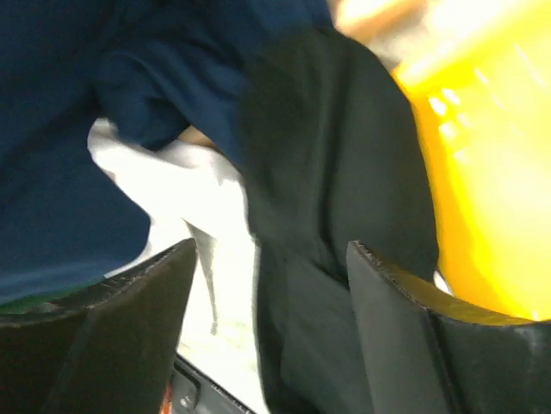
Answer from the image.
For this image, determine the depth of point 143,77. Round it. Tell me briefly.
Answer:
The estimated depth of point 143,77 from the camera is 28 cm.
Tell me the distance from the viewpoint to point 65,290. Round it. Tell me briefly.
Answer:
The distance between the lens and point 65,290 is 31 cm.
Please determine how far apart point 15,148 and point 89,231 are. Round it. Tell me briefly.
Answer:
A string stretched from point 15,148 to point 89,231 would measure 8 cm.
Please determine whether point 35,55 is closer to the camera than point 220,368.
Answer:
Yes.
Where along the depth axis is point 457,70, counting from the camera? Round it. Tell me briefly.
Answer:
The range from the camera to point 457,70 is 24 cm.
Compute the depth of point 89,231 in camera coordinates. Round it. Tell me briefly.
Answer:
The depth of point 89,231 is 29 cm.
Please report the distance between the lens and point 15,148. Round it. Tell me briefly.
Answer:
The camera sees point 15,148 at a depth of 24 cm.
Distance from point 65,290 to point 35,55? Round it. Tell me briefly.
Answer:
Measured point to point, point 35,55 and point 65,290 are 20 cm apart.
